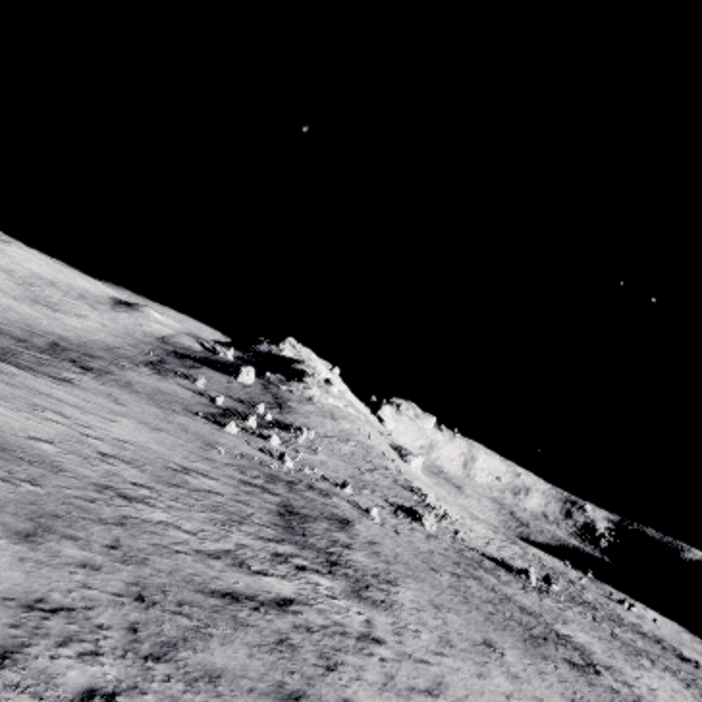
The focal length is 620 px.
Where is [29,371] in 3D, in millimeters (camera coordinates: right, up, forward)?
(-17188, -1208, 34129)

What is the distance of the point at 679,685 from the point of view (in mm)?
39010

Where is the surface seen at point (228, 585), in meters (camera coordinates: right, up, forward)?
(-2.75, -5.38, 14.11)

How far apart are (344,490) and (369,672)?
41157mm

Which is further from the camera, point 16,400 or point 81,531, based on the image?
point 16,400

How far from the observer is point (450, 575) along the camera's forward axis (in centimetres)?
3638

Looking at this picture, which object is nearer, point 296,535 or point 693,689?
point 296,535

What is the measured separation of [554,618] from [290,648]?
34.9m

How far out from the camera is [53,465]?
52.6ft

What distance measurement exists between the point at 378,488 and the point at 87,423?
45186 millimetres

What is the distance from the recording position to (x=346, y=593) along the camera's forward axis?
1943cm

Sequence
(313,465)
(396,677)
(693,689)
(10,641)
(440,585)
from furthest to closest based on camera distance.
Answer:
(313,465)
(693,689)
(440,585)
(396,677)
(10,641)

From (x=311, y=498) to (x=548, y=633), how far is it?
52.6 ft

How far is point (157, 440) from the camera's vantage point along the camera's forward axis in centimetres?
3151

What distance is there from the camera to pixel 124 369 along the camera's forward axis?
225 ft

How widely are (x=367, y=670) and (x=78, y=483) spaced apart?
8410 millimetres

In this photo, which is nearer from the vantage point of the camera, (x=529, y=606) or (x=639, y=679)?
(x=639, y=679)

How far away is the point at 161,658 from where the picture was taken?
8943 mm

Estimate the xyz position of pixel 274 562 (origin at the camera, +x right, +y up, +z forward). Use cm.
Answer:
(-224, -640, 1857)

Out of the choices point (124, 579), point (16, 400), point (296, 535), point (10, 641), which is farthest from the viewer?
point (296, 535)

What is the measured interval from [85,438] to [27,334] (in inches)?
1584

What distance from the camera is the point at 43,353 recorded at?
158 feet

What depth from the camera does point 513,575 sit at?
181 ft
